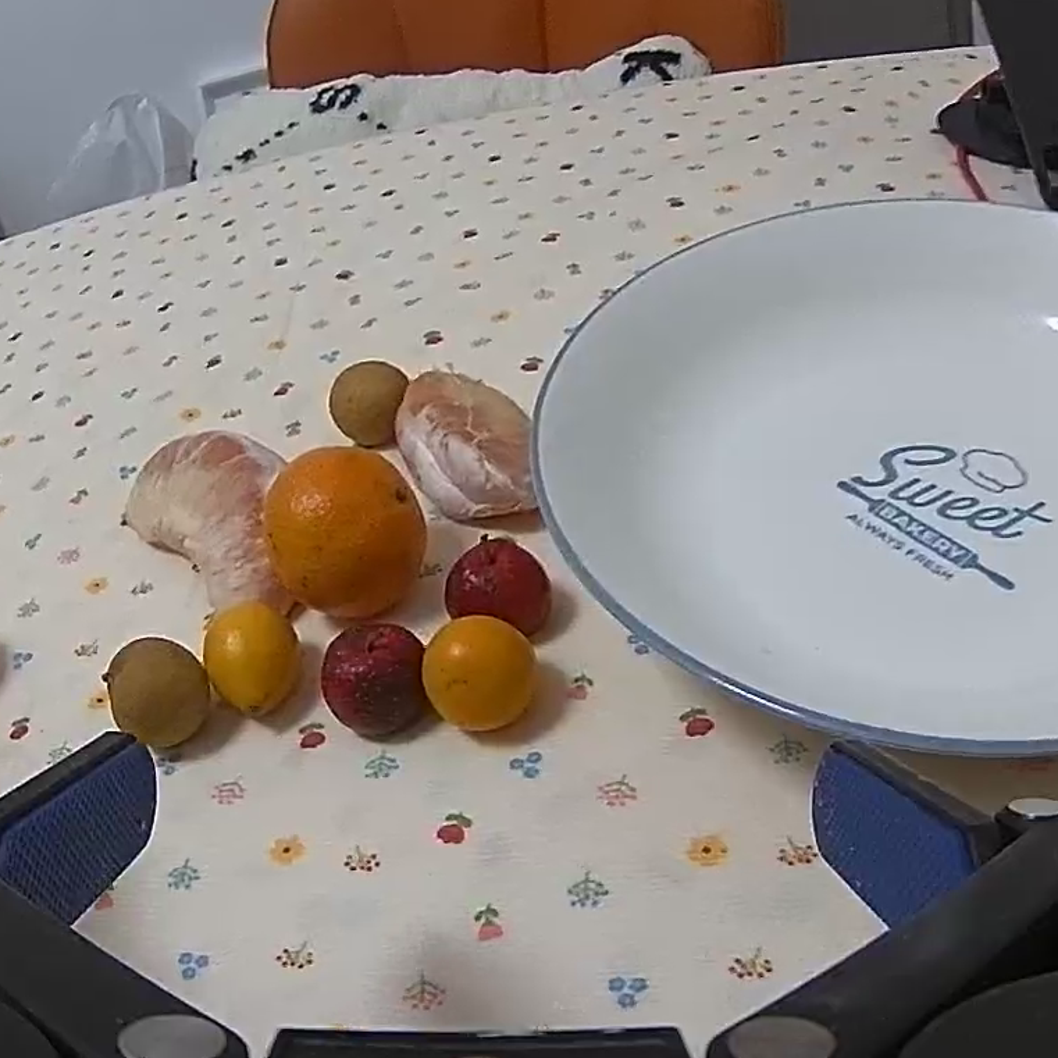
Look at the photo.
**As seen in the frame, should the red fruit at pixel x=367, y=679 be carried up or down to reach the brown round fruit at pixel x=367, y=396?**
Up.

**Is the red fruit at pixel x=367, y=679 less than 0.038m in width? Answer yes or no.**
Yes.

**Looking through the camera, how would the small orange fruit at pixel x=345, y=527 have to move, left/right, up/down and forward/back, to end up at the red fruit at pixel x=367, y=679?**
0.007m right, 0.033m down, 0.021m back.

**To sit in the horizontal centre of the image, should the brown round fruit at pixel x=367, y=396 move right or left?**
Right.

